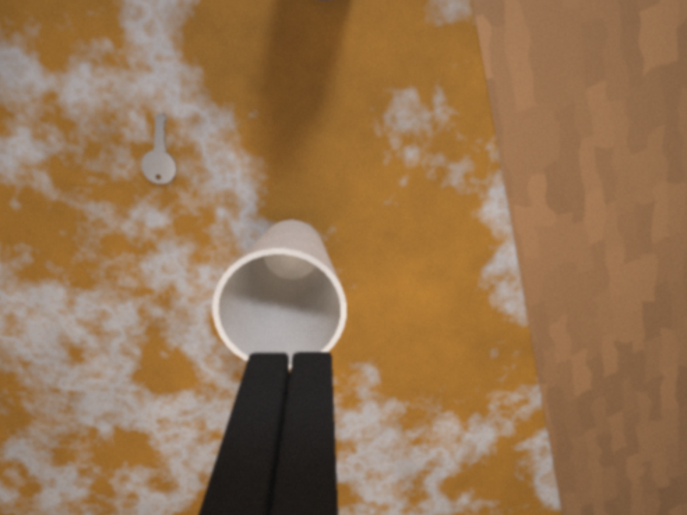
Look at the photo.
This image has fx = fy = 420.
Question: Give an estimate of the distance between the key at 159,157 and the cup at 281,295. Roughly is fine. Reply in plain English.
Answer: As the crow flies, the key at 159,157 to the cup at 281,295 is 0.13 metres.

Question: Which is further off, the spot at pixel 85,448 or the cup at 281,295? Reply in plain English.
Answer: Of the spot at pixel 85,448 and the cup at 281,295, the one farther from the camera is the spot at pixel 85,448.

Question: What's the distance from my viewpoint to the spot at pixel 513,177? Roughly is fine. Reply in plain English.
Answer: In this image, the depth of the spot at pixel 513,177 is roughly 0.99 metres.

